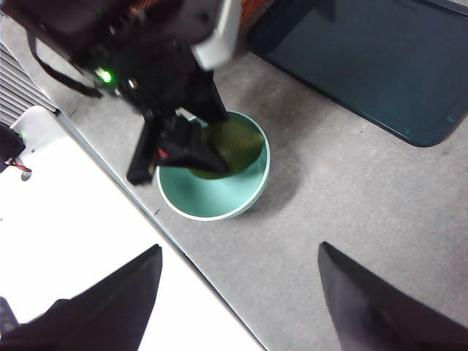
To place the bowl @ (219,191) at the tray @ (358,58), which direction across the image would it travel, left or right?
(A) right
(B) left
Answer: A
Within the camera frame, is the tray @ (358,58) situated up or down from the bowl @ (219,191)?
(A) down
(B) up
Answer: B
